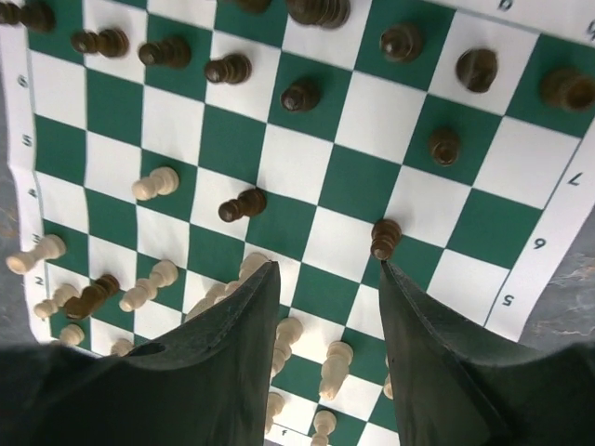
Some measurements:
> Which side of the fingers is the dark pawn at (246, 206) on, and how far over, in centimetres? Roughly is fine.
That's 5 centimetres to the left.
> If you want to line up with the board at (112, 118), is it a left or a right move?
I'd say left.
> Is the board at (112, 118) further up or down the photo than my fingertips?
In the photo, the board at (112, 118) appears further up.
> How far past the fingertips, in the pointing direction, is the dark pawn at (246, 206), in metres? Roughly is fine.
Still 0.07 metres.
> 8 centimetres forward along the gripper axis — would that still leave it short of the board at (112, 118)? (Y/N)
Y
